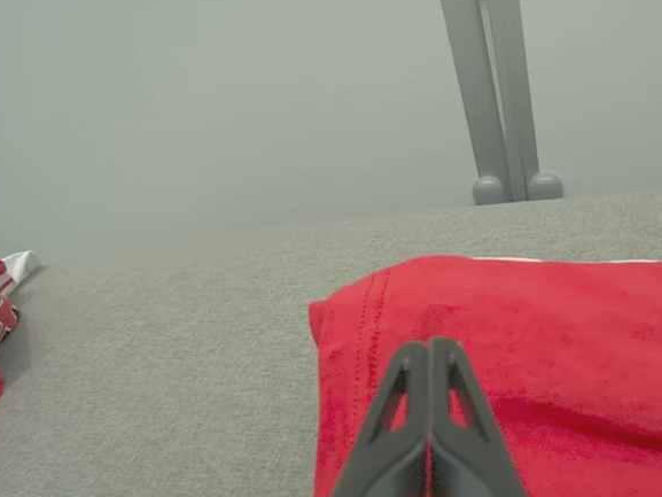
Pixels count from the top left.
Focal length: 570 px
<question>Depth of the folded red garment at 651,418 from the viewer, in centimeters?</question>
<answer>That's 14.7cm.</answer>
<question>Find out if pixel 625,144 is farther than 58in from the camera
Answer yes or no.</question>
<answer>No</answer>
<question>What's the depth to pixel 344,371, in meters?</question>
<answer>The depth is 0.177m.</answer>
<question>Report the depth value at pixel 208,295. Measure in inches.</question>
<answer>I'd say 16.0in.</answer>
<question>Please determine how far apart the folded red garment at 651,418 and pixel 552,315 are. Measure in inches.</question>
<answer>I get 1.7in.</answer>
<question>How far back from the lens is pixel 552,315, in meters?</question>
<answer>It's 0.175m away.</answer>
